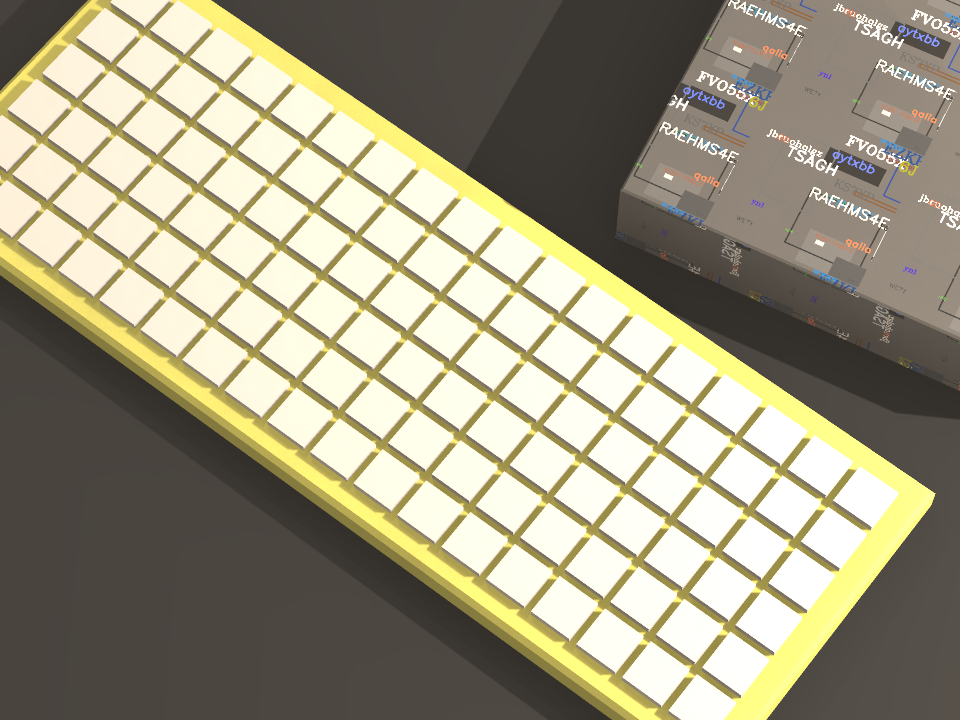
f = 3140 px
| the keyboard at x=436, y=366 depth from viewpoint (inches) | 42.9 |
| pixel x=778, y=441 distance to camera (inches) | 42.4 |
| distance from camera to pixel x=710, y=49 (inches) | 44.1 |
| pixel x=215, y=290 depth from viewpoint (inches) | 43.3 |
